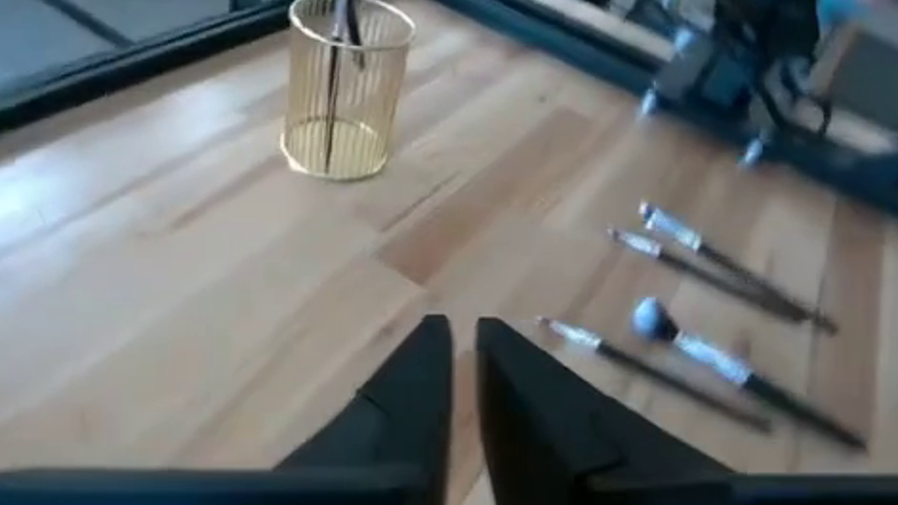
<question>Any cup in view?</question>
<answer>Yes</answer>
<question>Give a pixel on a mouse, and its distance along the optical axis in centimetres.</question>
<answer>No mouse in view, so I can't say.</answer>
